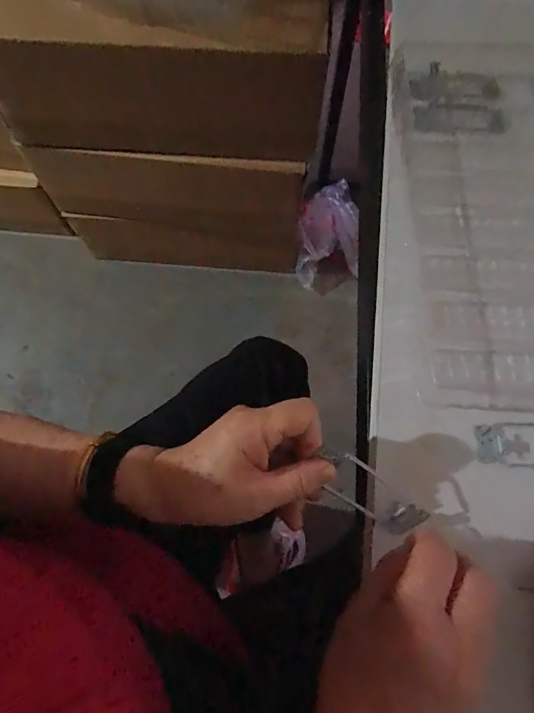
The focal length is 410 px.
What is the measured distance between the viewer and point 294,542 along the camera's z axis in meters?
0.870

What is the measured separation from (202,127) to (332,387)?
70.1 cm

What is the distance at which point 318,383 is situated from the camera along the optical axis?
1.149m

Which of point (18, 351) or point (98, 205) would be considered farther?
point (18, 351)

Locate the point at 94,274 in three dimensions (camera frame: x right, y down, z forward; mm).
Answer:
(-520, -245, 1229)

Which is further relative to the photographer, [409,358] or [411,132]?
[411,132]

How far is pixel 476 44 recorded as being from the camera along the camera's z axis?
502 millimetres

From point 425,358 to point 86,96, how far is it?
0.788 metres

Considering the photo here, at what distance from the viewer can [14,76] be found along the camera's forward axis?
28.93 inches

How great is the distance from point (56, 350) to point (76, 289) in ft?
0.639

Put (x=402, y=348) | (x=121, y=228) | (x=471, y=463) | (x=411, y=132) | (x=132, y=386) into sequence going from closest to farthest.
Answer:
(x=471, y=463)
(x=402, y=348)
(x=411, y=132)
(x=121, y=228)
(x=132, y=386)

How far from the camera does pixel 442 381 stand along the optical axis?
0.372 m

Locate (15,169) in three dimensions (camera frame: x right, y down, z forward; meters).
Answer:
(-0.665, -0.495, 1.080)

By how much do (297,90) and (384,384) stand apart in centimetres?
61.0

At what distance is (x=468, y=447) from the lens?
1.159ft

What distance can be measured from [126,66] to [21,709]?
83.7 cm

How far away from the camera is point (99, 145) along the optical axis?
0.860 meters

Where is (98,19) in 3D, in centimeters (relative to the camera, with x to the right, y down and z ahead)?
(-27.7, -55.4, 67.1)

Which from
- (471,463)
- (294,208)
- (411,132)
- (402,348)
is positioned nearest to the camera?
(471,463)

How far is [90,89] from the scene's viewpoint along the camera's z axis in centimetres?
74.8

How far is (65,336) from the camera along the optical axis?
4.035 ft

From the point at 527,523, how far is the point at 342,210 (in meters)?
0.996

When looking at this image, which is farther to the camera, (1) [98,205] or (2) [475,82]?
(1) [98,205]
